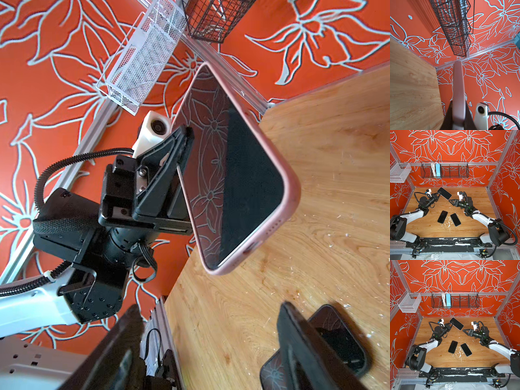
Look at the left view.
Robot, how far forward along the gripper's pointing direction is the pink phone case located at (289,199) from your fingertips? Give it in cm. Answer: 1.8 centimetres.
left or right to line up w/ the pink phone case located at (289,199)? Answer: Right.
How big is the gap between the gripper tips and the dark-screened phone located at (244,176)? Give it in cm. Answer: 6.4 centimetres.
